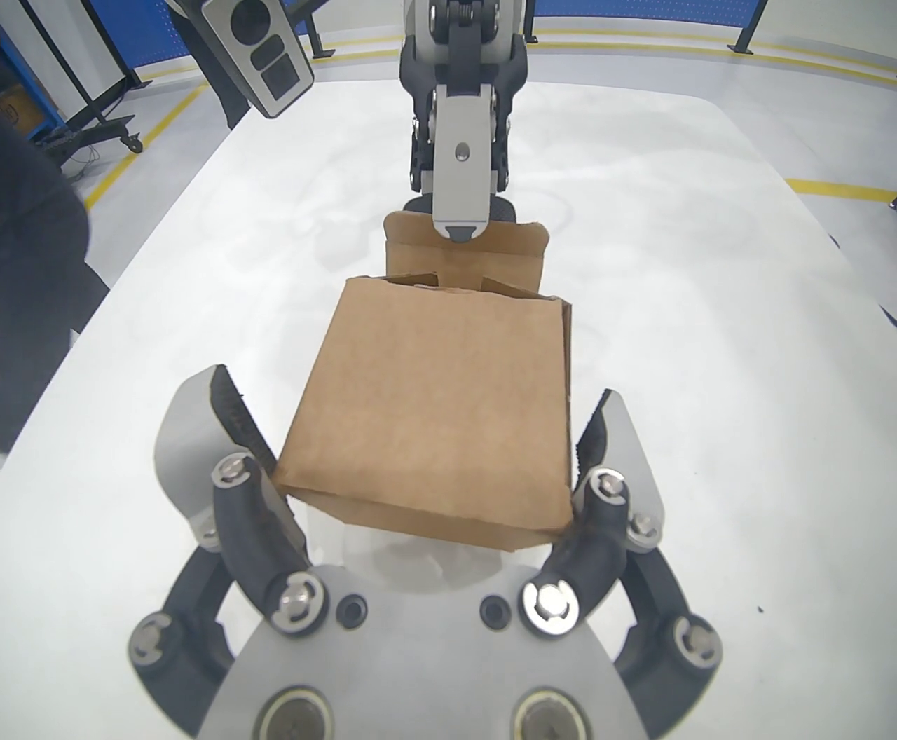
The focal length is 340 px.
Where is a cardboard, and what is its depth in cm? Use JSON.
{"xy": [431, 422], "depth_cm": 9.6}
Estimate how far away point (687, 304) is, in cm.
22.2
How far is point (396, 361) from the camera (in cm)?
10.8
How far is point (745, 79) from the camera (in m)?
1.797
